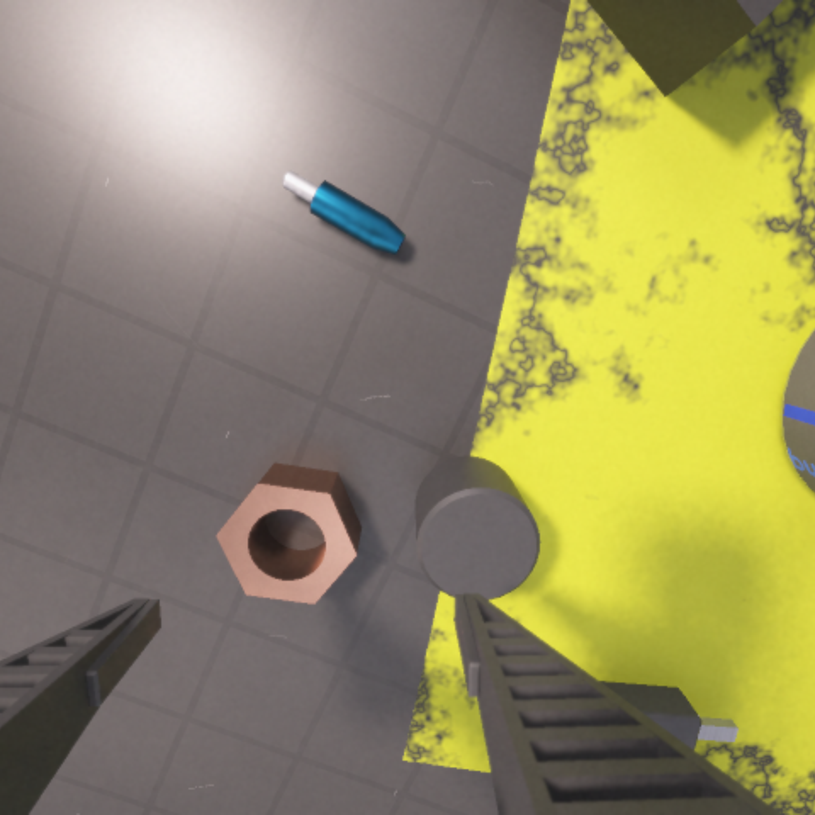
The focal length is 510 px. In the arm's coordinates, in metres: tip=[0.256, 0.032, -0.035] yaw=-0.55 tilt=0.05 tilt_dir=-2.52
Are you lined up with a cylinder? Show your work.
Cylinder: pixel (474, 528)
Where the gripper would land: (338, 515)
Error right in the picture ≈ 0.040 m
Error up in the picture ≈ 0.001 m
Picture right, in the arm's axes = (cos(yaw), sin(yaw)) = (cos(-0.55), sin(-0.55)) = (0.853, -0.523)
Picture up, in the arm's axes = (-sin(yaw), cos(yaw)) = (0.523, 0.853)
Move = error right · picture right + error up · picture up = 0.040 · (0.853, -0.523) + 0.001 · (0.523, 0.853) = (0.035, -0.020) m
New position = tip + move = (0.256, 0.032) + (0.035, -0.020) = (0.291, 0.012) m
Length of the move = √(0.035² + (-0.020)²) = 0.040 m
Lined up (within 0.02 m)? 0.040 ≥ 0.02, so no
